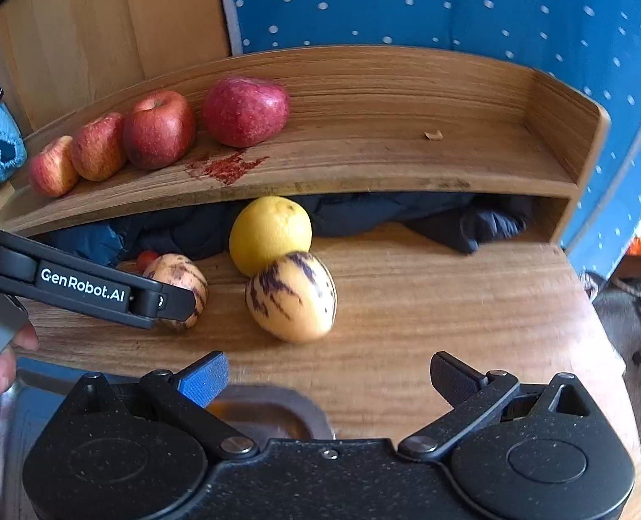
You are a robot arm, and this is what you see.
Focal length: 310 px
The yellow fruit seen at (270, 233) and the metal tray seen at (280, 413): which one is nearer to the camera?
The nearer one is the metal tray.
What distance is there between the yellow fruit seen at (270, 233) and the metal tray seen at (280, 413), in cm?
Around 10.7 cm.
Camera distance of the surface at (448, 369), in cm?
Roughly 10.6 cm from the viewpoint.
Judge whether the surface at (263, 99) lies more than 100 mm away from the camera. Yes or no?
yes
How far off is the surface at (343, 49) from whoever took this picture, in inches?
The surface at (343, 49) sits about 8.6 in away.
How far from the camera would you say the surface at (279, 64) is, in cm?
About 22.8 cm from the camera.
